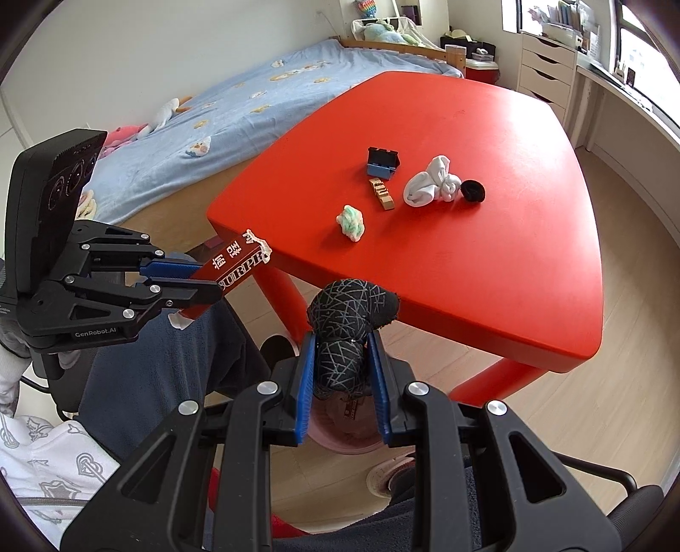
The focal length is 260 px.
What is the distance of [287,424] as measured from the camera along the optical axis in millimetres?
68

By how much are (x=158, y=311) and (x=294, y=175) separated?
0.897 feet

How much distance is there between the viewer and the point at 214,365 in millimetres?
304

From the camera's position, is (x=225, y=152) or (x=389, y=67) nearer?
(x=225, y=152)

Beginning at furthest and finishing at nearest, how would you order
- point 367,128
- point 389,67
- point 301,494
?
point 389,67 > point 301,494 > point 367,128

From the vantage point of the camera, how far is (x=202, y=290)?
0.513 ft

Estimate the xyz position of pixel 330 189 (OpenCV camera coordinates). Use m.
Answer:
(-0.011, -0.107, 0.313)

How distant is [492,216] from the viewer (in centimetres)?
24.7

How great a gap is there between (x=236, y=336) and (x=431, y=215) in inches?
10.92

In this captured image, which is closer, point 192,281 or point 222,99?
point 192,281

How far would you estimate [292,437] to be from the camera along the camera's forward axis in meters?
0.065

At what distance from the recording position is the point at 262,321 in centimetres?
78.1

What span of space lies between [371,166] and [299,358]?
0.274m

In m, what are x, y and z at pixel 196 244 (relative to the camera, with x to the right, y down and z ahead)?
(-0.494, -0.105, 0.804)

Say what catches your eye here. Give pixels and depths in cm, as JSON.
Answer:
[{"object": "black patterned wad", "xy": [348, 323], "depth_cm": 11.5}]

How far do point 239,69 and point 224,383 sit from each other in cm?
182.4

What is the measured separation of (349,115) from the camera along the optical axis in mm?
439

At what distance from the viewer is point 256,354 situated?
1.236 feet
